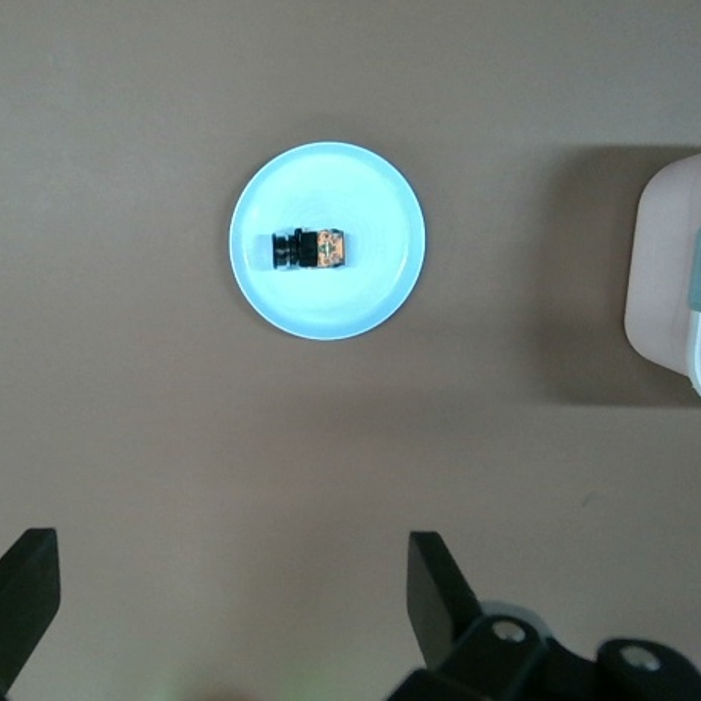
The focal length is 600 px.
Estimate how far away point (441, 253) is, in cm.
58.6
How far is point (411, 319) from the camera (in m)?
0.597
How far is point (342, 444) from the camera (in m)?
0.618
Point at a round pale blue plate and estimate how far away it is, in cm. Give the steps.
Position in the image: (318, 186)
Edge pixels: (328, 143), (328, 339)
Size in the image = 339 − 143 = 196 px
Real size ≈ 18.6 cm
Depth = focal length × real size / size in the image = 600 × 18.6 / 196 = 56.9 cm
